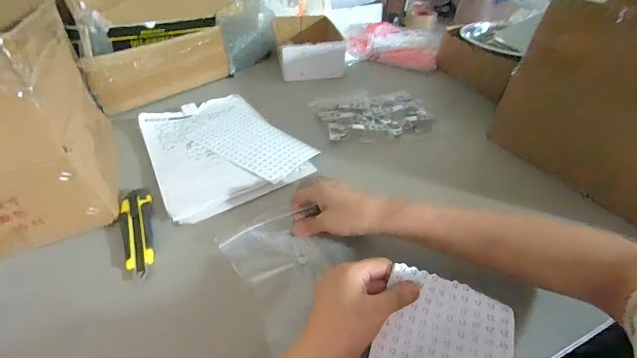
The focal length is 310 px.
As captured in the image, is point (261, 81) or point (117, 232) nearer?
point (117, 232)

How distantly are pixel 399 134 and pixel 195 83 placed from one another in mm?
526

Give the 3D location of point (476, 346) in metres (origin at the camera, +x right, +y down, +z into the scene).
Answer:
(0.150, 0.159, 0.295)

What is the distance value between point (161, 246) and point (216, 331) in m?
0.138

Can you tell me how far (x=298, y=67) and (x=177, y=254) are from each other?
549mm

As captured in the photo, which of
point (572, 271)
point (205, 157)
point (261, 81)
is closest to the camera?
point (572, 271)

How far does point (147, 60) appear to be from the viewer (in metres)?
0.667

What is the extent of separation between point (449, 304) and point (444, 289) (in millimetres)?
15

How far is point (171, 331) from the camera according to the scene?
347 millimetres

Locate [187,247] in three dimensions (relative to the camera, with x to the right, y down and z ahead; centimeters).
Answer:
(-17.1, 9.0, 40.5)

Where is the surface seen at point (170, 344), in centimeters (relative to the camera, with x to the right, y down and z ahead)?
(-16.2, 18.2, 34.0)

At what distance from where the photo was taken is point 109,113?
2.152ft

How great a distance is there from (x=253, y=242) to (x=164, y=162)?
0.243m

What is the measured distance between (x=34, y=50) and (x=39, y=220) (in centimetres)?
20.3

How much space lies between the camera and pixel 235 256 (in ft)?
1.297

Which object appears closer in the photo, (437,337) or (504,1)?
(437,337)

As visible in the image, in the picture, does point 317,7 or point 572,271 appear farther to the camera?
point 317,7

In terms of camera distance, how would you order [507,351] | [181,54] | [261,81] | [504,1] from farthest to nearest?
[504,1] → [261,81] → [181,54] → [507,351]

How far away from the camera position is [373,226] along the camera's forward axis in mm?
359

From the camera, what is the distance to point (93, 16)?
1.785 ft

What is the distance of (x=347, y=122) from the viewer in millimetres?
612

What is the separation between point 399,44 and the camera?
0.865m

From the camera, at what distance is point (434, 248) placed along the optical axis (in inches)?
14.64
